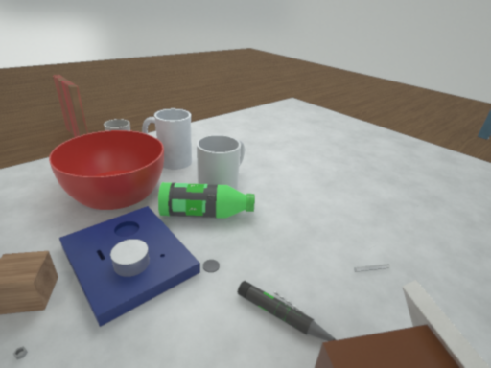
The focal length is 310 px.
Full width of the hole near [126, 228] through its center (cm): 3
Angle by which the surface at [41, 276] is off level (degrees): 89
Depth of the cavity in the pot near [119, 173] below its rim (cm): 7
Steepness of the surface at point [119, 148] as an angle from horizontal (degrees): 76
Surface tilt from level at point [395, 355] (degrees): 0
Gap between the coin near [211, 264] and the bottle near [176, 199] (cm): 8
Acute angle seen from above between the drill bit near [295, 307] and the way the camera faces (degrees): 52
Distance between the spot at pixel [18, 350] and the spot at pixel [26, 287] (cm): 6
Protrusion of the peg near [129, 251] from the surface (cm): 2
